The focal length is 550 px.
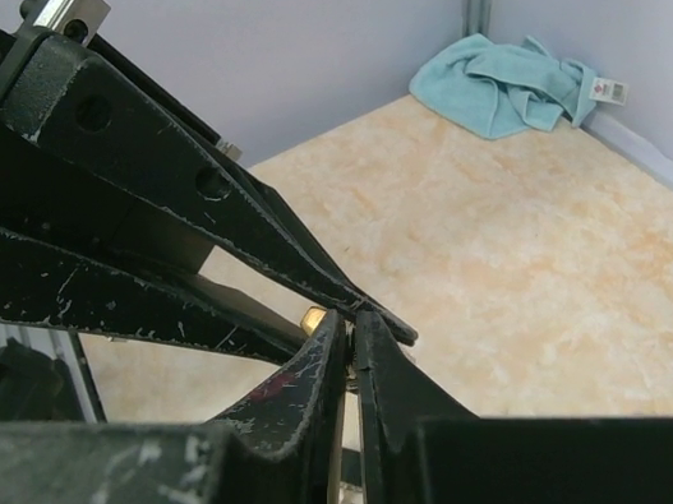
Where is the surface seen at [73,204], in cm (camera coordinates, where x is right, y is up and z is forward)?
(-6.2, 1.1, 13.4)

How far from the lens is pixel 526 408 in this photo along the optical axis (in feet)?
1.719

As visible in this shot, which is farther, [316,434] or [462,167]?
[462,167]

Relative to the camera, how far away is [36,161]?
12.2 centimetres

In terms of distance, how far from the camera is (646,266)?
0.607m

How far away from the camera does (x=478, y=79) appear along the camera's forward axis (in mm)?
807

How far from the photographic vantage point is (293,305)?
0.624 m

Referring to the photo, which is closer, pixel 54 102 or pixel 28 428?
pixel 28 428

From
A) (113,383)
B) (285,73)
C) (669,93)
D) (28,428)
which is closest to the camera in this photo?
(28,428)

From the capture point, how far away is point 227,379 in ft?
1.928

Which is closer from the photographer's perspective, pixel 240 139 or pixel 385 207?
pixel 385 207

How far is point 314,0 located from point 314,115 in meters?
0.174

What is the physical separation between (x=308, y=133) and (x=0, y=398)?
56.5 centimetres

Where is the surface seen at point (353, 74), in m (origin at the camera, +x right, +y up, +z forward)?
(0.027, 0.272, 0.843)

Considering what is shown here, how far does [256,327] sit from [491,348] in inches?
18.12

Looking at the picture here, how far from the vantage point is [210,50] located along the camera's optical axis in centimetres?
70.2

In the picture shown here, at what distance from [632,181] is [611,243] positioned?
0.378 ft

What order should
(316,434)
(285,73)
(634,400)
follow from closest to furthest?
(316,434)
(634,400)
(285,73)

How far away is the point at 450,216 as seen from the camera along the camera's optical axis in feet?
2.261

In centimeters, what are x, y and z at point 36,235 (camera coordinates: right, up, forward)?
(-6.4, 0.4, 12.2)

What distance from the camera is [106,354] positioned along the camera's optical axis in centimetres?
62.5

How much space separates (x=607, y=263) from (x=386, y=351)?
589mm

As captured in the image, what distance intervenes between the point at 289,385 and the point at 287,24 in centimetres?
72.2
